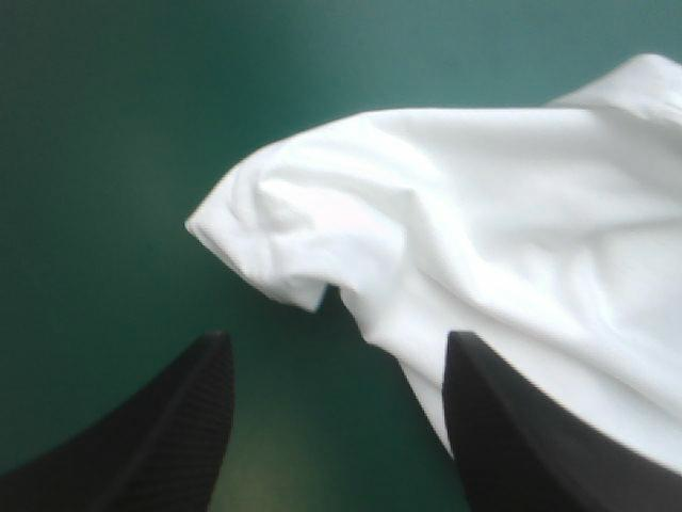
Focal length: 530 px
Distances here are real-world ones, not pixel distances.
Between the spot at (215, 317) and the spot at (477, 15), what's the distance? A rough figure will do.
22 cm
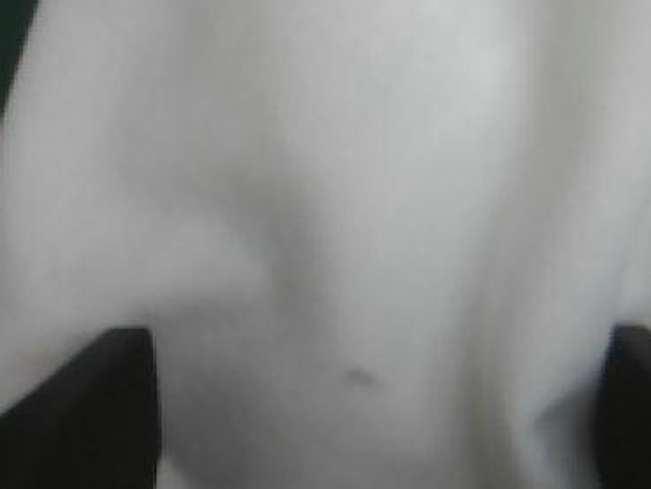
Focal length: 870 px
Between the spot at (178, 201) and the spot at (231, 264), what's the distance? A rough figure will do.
1 cm
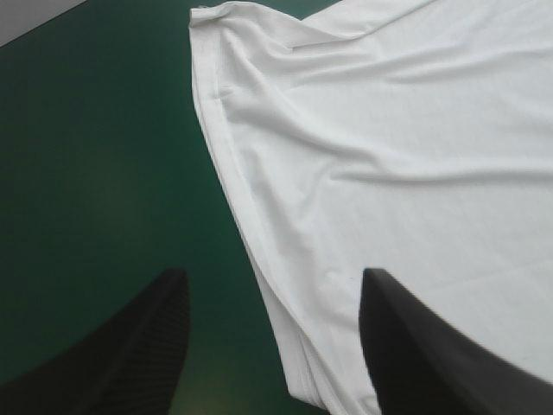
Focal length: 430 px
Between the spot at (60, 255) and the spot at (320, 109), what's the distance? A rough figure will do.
30 cm
